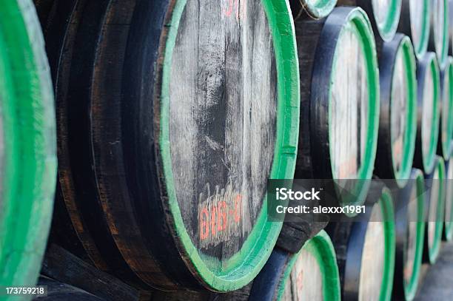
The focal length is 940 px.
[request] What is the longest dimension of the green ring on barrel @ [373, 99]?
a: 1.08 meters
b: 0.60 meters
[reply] b: 0.60 meters
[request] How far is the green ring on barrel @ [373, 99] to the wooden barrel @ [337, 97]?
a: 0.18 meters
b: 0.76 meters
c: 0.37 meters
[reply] c: 0.37 meters
